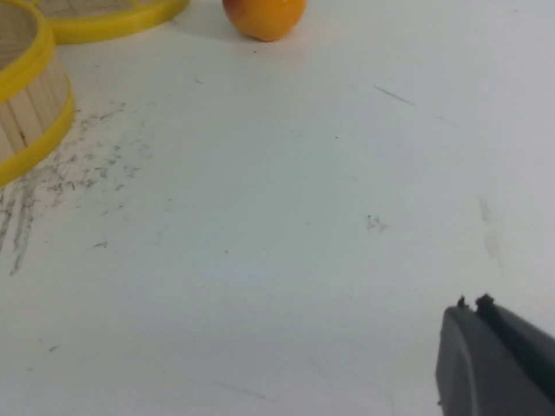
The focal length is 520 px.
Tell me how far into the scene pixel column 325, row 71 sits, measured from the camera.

Around 45.4 cm

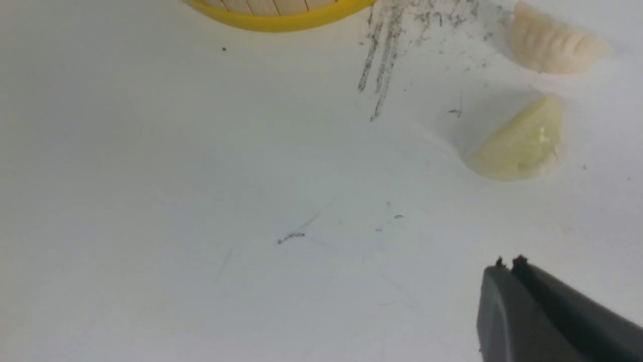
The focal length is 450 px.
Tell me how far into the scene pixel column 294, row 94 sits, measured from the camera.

Around 29.1 cm

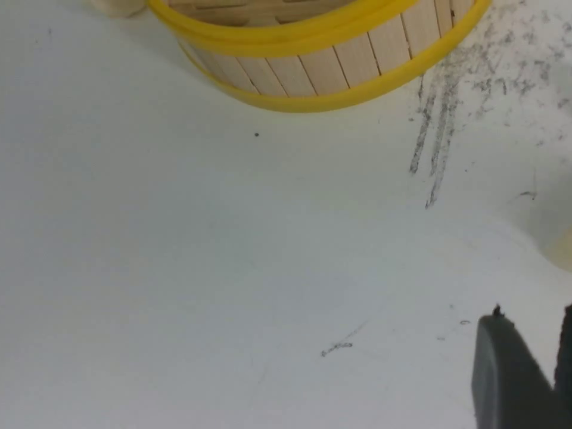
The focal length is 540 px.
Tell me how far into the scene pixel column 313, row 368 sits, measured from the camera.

Around 26.6 cm

